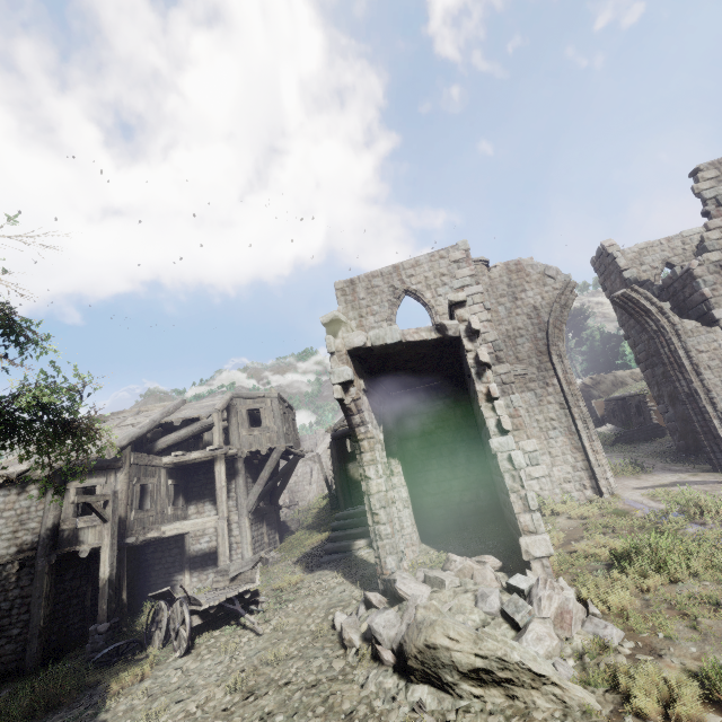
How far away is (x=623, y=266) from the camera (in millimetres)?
17422

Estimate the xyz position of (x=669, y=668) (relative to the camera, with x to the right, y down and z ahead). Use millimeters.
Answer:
(3709, 3696, 4340)

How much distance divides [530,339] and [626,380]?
116 feet

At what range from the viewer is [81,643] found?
11578mm

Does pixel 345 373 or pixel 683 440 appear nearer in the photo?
pixel 345 373

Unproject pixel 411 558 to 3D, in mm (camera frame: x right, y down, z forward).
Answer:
(1480, 5836, 10641)

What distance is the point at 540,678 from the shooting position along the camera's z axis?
416 cm

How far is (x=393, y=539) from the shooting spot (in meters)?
8.45

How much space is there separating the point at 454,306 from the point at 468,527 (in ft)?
24.2

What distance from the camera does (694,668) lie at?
426cm

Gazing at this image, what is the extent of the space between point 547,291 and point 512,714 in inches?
525

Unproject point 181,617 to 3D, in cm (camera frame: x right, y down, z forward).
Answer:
(-429, 612, 860)

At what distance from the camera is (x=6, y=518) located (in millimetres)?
12281

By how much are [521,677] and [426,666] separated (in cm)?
116

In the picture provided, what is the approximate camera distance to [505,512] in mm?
9805

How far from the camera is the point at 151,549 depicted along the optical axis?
16156mm

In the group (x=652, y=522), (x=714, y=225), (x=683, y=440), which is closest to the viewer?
(x=652, y=522)

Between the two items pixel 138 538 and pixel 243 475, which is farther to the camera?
pixel 243 475

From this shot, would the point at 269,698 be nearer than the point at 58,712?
Yes

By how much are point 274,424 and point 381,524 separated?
10816 mm

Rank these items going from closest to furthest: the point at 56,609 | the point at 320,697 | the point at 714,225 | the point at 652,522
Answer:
the point at 320,697 → the point at 652,522 → the point at 56,609 → the point at 714,225

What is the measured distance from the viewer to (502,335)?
45.9ft

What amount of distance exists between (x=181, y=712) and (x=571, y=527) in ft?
31.7
